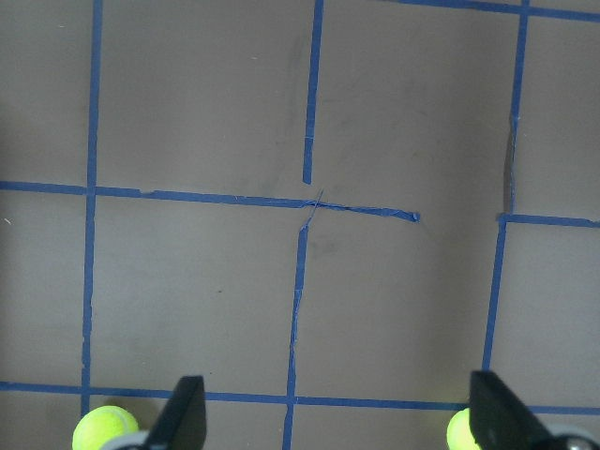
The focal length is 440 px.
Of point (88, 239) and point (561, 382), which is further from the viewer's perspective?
point (561, 382)

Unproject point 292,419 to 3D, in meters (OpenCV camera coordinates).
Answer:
(-0.011, 0.239, 0.535)

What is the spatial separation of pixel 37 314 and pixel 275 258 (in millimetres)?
287

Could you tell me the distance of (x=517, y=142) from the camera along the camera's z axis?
0.515 m

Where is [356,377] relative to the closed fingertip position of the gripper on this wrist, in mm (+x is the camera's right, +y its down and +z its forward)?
(55, 129, 374)

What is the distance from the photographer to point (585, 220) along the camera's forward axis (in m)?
0.528

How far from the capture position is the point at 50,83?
1.590ft

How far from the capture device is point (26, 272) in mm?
507

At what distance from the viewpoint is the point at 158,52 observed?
487 mm

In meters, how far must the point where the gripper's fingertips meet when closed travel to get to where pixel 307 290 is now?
0.362

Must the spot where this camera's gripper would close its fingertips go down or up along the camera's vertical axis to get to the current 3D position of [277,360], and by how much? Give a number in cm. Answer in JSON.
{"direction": "down", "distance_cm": 10.6}

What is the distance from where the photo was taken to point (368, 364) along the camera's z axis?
0.533 m

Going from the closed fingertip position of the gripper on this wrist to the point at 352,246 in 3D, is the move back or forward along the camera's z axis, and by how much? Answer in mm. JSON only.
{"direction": "forward", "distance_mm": 358}

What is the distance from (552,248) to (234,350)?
1.326ft

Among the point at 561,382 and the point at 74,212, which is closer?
the point at 74,212

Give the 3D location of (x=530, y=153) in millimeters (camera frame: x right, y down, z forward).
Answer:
(271, -85, 517)

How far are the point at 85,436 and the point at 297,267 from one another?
11.53 inches

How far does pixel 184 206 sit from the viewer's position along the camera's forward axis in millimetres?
506

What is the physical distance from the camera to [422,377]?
53.7cm

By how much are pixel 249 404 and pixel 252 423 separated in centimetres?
2.4

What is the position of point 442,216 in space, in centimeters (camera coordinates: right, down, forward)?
(16.8, -1.1, 52.0)

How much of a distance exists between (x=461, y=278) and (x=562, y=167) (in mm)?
179

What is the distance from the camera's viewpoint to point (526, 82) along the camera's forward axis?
50.8 centimetres

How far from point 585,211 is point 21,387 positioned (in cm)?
71.2

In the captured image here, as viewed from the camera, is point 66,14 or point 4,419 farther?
point 4,419
